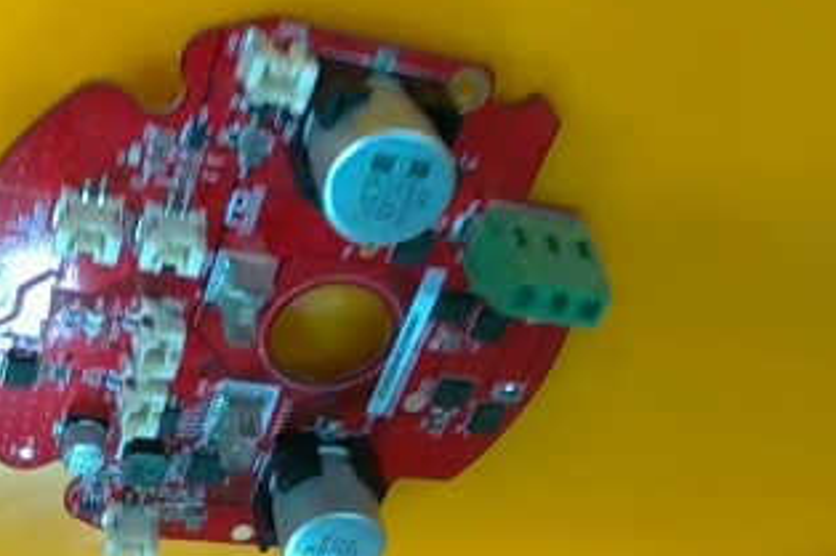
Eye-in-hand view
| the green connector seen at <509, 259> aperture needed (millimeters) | 19 |
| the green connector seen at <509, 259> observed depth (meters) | 0.139 |
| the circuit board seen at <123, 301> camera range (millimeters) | 143 |
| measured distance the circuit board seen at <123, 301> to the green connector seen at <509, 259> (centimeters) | 5.2 |
